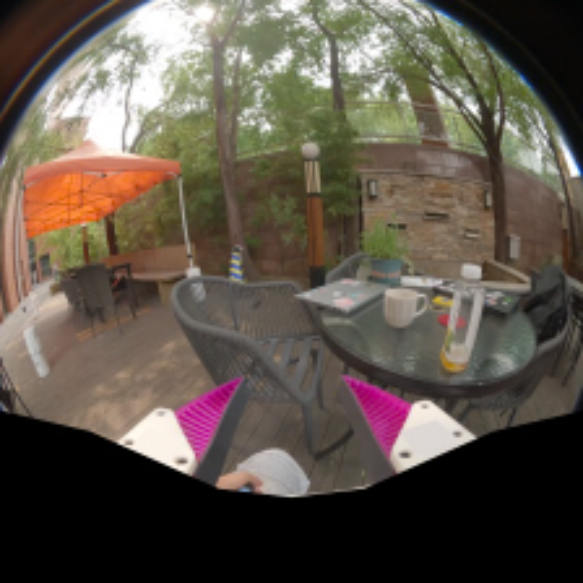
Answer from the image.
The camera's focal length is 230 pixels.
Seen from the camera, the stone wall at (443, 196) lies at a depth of 262.4 cm.
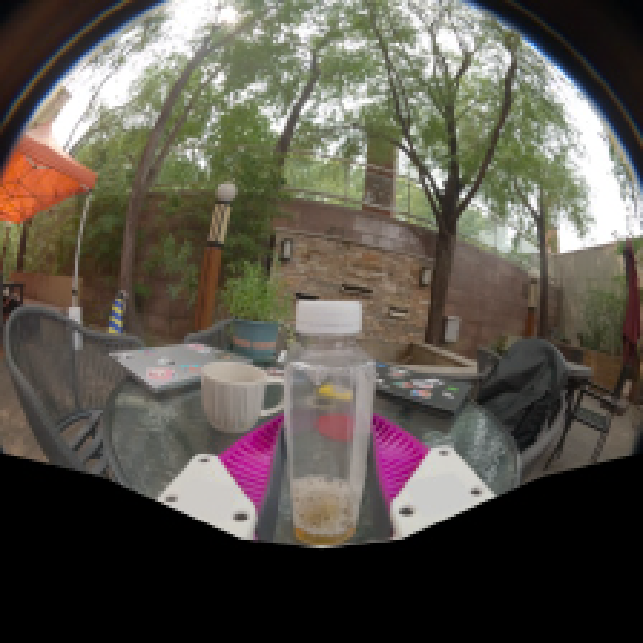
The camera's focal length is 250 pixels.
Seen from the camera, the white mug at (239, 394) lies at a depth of 29.2 cm.
